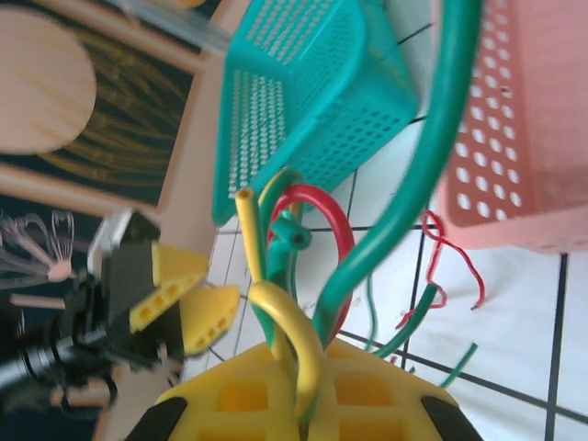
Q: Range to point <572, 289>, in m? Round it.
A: Approximately 0.19 meters.
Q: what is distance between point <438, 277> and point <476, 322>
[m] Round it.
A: Approximately 0.04 meters.
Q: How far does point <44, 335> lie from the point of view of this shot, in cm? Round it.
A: Approximately 27 centimeters.
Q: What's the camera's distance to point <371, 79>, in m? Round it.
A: Approximately 0.27 meters.
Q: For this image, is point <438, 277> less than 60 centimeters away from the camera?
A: Yes.
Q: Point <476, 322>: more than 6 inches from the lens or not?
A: Yes.
